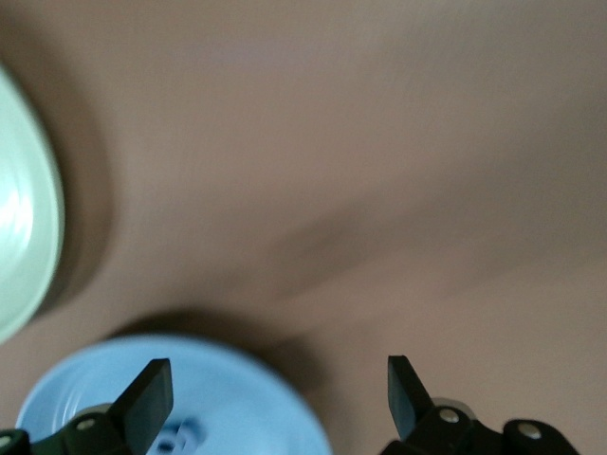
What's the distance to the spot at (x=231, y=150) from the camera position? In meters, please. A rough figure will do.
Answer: I'd say 0.20 m.
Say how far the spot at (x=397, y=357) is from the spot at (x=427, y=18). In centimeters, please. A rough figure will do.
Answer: About 16 cm apart.
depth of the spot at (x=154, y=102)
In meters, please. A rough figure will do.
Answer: About 0.19 m from the camera.
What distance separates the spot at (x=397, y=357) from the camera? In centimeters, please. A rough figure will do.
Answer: Approximately 14 cm.
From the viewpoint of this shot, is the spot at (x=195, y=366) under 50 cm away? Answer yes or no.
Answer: Yes
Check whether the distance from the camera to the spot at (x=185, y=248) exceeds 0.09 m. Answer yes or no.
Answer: Yes
